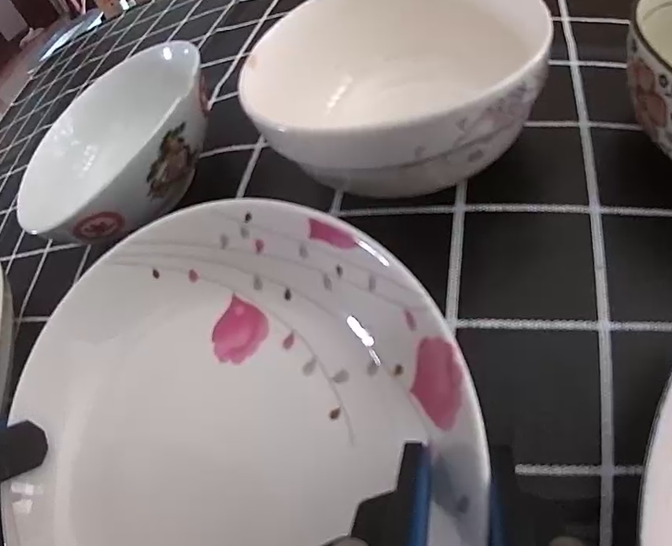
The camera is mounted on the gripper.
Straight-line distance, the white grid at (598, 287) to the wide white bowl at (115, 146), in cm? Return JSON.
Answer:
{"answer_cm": 24.8}
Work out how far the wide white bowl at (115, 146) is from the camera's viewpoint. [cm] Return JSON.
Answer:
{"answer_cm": 24.5}
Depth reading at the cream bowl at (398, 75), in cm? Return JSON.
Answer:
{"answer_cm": 19.6}
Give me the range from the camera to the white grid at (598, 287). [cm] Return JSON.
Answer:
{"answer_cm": 14.1}
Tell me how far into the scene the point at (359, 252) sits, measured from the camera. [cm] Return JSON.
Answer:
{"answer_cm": 13.8}
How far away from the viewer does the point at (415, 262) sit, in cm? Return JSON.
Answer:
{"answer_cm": 16.9}
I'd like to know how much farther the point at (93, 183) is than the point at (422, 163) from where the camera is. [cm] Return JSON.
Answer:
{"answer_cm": 9.7}
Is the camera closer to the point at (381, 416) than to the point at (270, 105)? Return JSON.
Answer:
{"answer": true}
